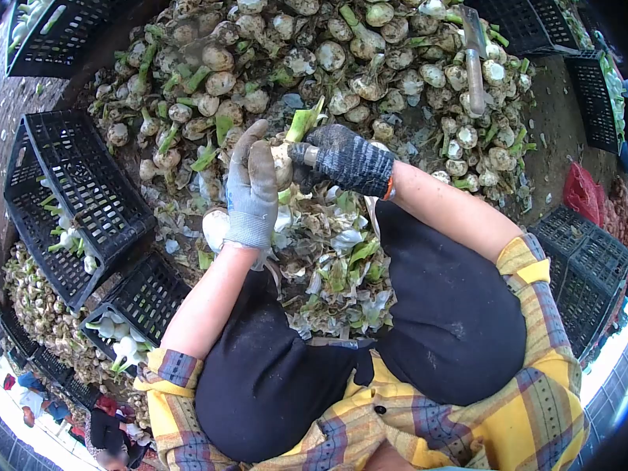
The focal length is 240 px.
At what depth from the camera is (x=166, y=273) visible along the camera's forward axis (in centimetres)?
55.2

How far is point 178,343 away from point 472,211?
0.352 metres

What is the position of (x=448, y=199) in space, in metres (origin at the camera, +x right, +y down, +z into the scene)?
(0.149, -0.038, 0.235)

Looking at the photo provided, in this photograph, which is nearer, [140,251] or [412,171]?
[412,171]

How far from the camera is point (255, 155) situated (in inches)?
9.30

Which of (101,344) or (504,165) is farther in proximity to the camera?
(101,344)

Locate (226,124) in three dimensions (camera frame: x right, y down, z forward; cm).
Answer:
(-16.3, -21.3, 40.4)

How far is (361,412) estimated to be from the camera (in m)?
0.190

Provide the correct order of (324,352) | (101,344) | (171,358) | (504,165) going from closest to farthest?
(171,358)
(324,352)
(504,165)
(101,344)

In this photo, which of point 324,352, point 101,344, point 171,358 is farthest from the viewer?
point 101,344

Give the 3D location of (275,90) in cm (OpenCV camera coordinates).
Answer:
(-7.2, -29.2, 42.1)

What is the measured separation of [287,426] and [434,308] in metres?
0.168

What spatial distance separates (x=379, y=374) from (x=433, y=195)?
0.865 ft

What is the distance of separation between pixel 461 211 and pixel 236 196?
0.252 meters

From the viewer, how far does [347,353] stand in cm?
39.0

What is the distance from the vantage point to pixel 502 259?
8.13 inches

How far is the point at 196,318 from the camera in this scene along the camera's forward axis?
230 mm

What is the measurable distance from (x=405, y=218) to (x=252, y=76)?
1.222 feet

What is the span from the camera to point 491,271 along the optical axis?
189 millimetres

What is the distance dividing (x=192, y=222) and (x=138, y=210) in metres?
0.151

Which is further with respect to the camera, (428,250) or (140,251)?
(140,251)

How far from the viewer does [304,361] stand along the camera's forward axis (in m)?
0.247

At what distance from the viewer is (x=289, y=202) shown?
441 millimetres
